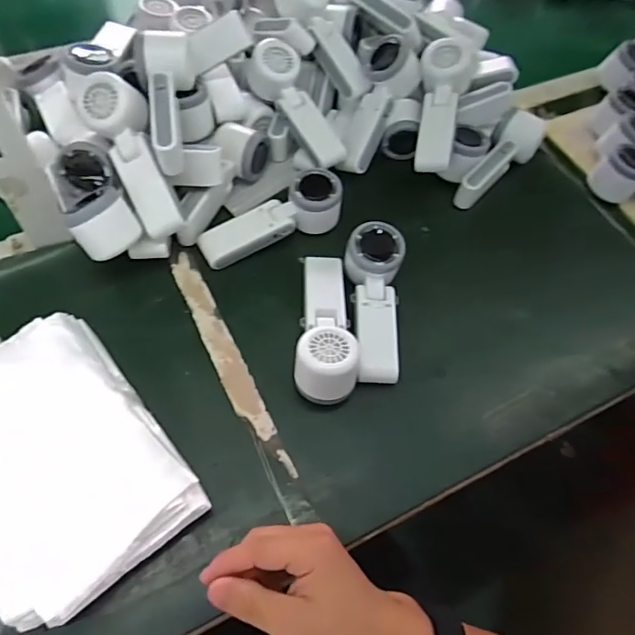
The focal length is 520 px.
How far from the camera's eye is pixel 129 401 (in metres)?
0.448

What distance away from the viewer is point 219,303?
0.553 meters

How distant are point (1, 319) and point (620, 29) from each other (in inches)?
41.93

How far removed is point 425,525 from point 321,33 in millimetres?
1082

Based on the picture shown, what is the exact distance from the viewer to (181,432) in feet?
1.575

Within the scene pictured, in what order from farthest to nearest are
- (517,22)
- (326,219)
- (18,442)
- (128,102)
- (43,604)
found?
(517,22)
(326,219)
(128,102)
(18,442)
(43,604)

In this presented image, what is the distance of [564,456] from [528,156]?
0.866 meters

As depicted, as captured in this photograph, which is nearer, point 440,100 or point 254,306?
point 254,306

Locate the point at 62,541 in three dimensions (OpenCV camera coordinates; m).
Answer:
(-0.188, 0.166, 0.383)

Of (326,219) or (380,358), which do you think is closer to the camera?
(380,358)

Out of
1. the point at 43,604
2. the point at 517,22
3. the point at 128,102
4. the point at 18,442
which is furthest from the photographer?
the point at 517,22

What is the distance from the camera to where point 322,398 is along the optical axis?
478 millimetres

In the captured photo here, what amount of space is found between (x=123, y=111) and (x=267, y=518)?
0.404 m

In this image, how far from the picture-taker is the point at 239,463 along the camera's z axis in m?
0.467

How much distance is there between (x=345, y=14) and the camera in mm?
654

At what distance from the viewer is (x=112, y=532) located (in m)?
0.388

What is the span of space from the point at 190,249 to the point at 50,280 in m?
0.146

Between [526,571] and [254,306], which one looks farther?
[526,571]

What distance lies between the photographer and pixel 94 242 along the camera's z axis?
19.75 inches

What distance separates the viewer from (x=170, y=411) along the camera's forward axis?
0.487 metres

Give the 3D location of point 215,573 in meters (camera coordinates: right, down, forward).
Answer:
(-0.066, 0.166, 0.336)

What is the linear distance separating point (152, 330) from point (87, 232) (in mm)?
113

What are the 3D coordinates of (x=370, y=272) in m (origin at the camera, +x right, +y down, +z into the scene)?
(0.055, -0.046, 0.537)
